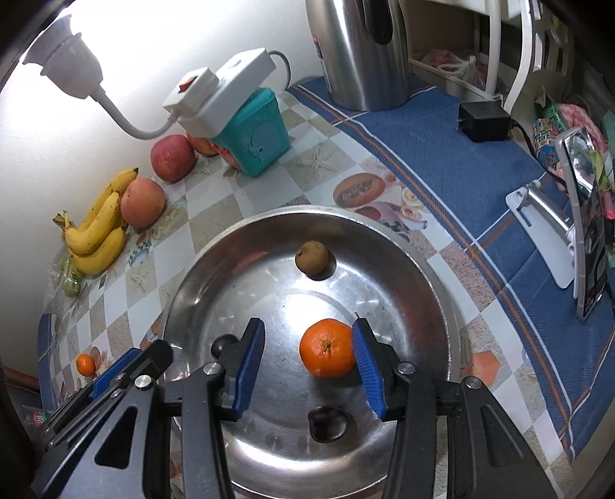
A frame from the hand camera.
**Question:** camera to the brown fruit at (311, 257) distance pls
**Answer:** 18.1 cm

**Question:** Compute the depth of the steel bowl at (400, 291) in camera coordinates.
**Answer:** 16.2 cm

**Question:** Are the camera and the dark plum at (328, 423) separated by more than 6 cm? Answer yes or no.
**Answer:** yes

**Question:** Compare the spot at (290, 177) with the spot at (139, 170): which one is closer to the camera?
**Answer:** the spot at (290, 177)

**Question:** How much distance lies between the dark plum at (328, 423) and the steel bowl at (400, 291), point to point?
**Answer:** 10.7 cm

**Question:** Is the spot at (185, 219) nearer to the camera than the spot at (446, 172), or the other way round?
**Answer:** the spot at (446, 172)

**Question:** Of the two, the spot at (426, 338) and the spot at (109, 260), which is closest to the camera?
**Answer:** the spot at (426, 338)

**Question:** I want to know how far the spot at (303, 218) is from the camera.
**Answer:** 18.8 cm

